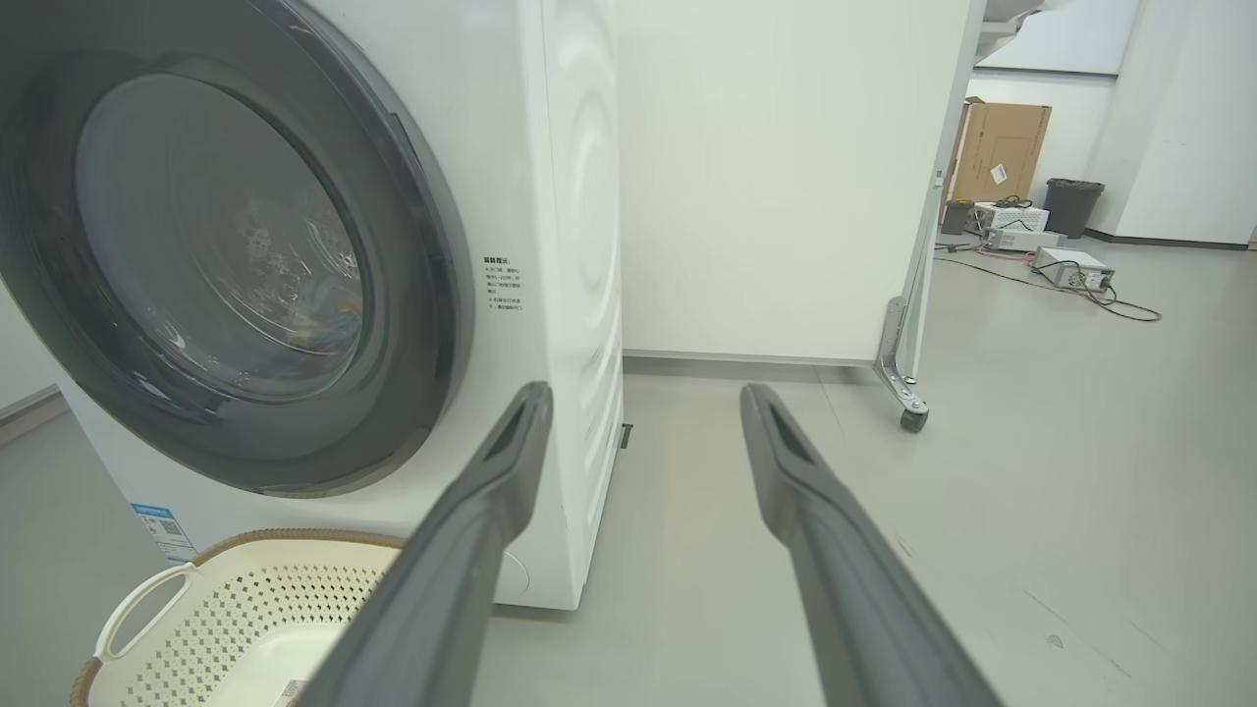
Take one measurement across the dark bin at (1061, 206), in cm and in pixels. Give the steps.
Actual size ≈ 23.5 cm
Endpoints: (1043, 204), (1091, 211)
Apparent size = √((1091 − 1043)² + (211 − 204)²) = 49 px
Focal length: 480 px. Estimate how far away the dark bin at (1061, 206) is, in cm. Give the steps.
Distance = focal length × actual size ÷ apparent size = 480 × 23.5 ÷ 49 = 230.2 cm
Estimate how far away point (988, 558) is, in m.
0.66
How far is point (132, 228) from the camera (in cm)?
38.2
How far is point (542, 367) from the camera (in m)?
0.41
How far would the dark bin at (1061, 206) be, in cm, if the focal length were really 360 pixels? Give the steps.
Distance = focal length × actual size ÷ apparent size = 360 × 23.5 ÷ 49 = 172.7 cm
